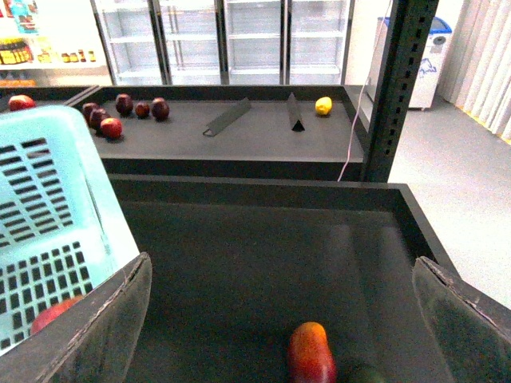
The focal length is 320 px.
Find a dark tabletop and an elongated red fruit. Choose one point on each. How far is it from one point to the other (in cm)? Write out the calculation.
Dark tabletop: at (240, 263), depth ≈ 65.0 cm
Elongated red fruit: at (310, 356), depth ≈ 44.7 cm
Gap across the image ≈ 14.0 cm
Depth gap = 65.0 - 44.7 = 20.3 cm
Distance = sqrt(gap across the image^2 + depth gap^2) = sqrt(14.0^2 + 20.3^2) = 24.7 cm
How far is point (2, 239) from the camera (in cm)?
39.6
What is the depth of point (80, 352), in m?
0.065
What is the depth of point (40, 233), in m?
0.420
